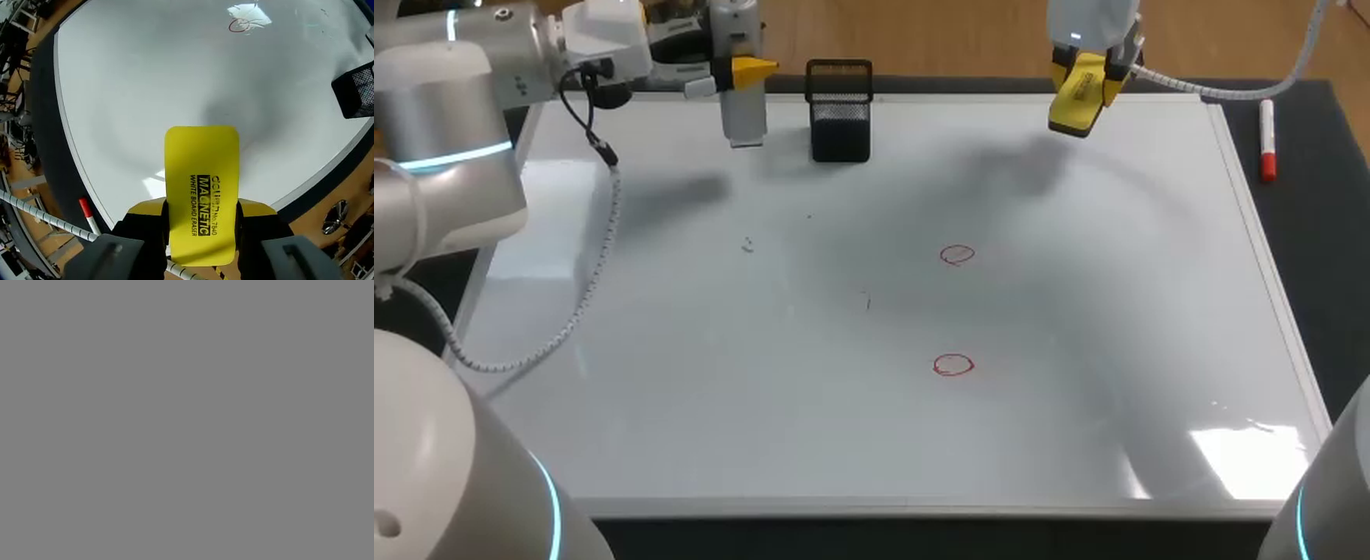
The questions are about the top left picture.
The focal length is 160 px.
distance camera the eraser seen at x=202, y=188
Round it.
Somewhere near 4 inches.

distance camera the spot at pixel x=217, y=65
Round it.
Somewhere near 8 inches.

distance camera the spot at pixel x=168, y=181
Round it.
Somewhere near 4 inches.

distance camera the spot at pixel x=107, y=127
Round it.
Somewhere near 9 inches.

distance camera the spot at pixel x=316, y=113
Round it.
Somewhere near 7 inches.

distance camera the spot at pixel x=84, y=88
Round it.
Somewhere near 9 inches.

